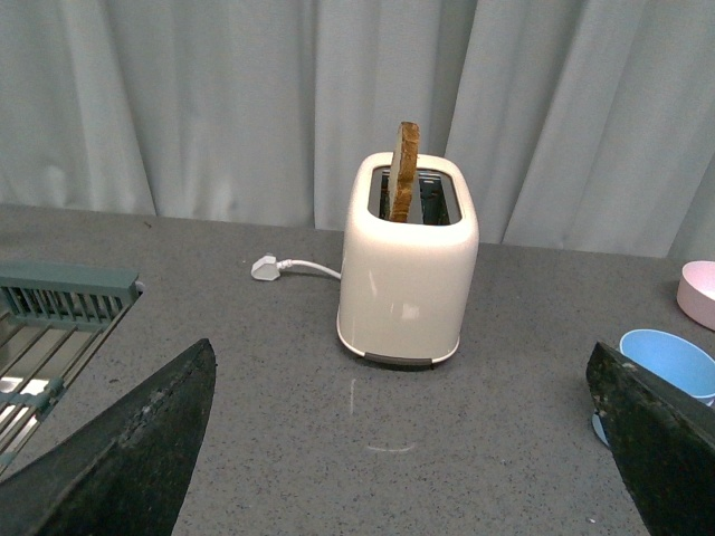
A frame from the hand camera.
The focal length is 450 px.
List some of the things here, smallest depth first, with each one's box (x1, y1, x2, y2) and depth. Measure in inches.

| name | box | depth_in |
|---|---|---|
| bread slice | [388, 122, 420, 222] | 15.5 |
| blue mug | [592, 329, 715, 444] | 16.1 |
| pink cup | [677, 260, 715, 331] | 22.3 |
| green dish rack | [0, 261, 141, 475] | 23.7 |

